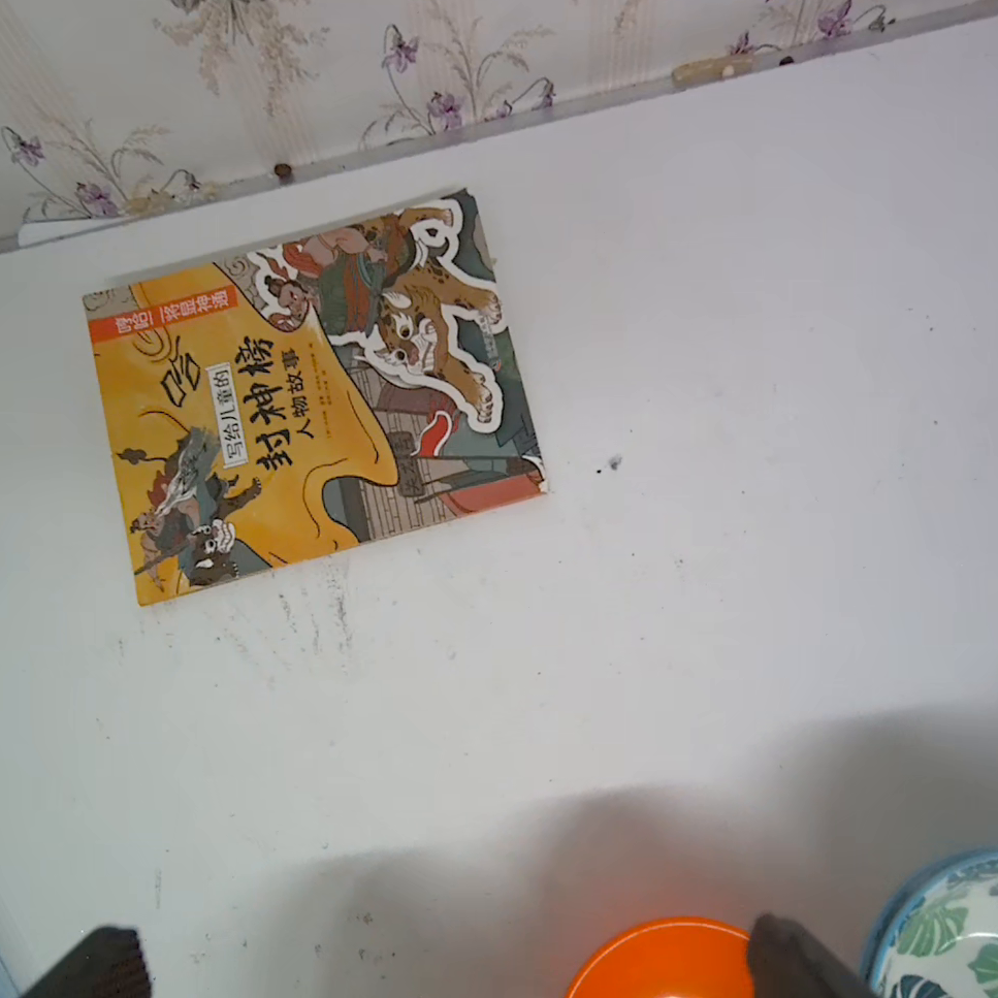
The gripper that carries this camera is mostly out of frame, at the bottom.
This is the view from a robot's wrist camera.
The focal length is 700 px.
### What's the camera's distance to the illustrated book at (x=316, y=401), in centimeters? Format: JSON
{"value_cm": 38.4}

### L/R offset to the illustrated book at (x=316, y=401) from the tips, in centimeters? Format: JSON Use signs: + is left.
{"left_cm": 7.2}

